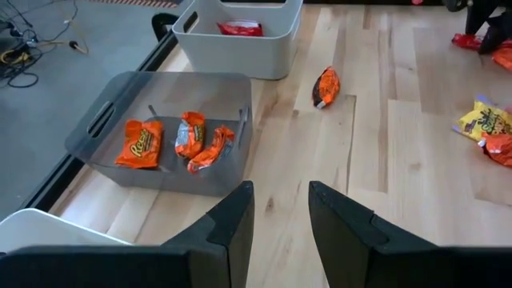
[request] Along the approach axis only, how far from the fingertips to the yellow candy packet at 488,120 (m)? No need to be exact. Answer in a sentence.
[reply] The forward offset of the yellow candy packet at 488,120 from the gripper's fingertips along the gripper's pointing direction is 0.22 m.
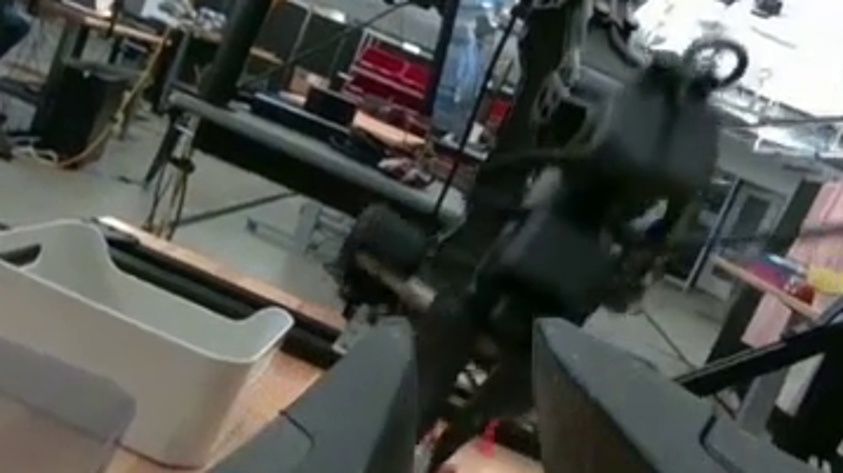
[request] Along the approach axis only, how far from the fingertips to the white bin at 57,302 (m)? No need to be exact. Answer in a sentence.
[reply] The forward offset of the white bin at 57,302 from the gripper's fingertips along the gripper's pointing direction is 0.31 m.
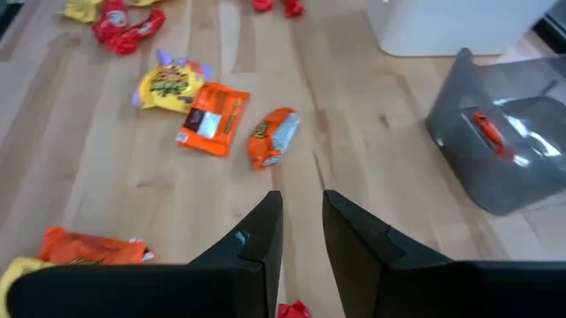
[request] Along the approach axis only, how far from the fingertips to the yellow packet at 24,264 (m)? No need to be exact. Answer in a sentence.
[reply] The forward offset of the yellow packet at 24,264 from the gripper's fingertips along the gripper's pointing direction is 0.06 m.
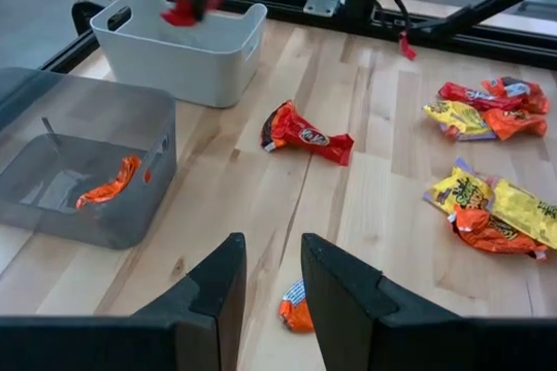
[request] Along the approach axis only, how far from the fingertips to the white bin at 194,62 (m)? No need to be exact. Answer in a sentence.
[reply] The forward offset of the white bin at 194,62 from the gripper's fingertips along the gripper's pointing direction is 0.30 m.
